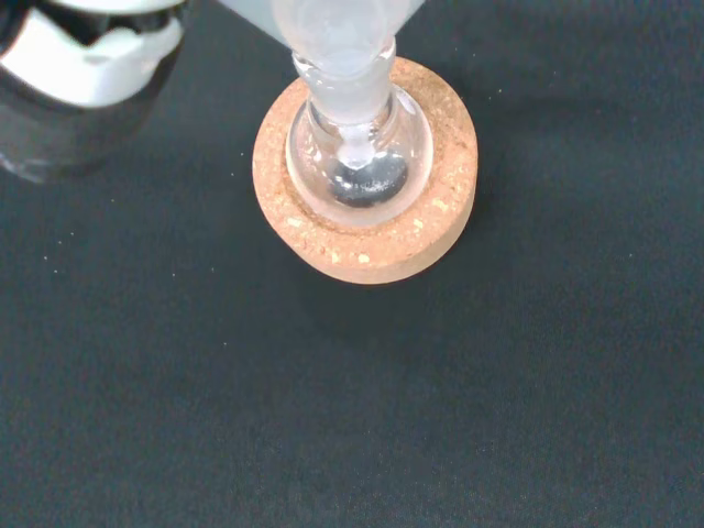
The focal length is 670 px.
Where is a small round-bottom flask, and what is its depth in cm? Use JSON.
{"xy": [360, 138], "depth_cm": 20.6}
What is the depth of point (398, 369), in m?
0.239
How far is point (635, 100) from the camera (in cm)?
24.9
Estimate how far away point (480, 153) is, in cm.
25.4
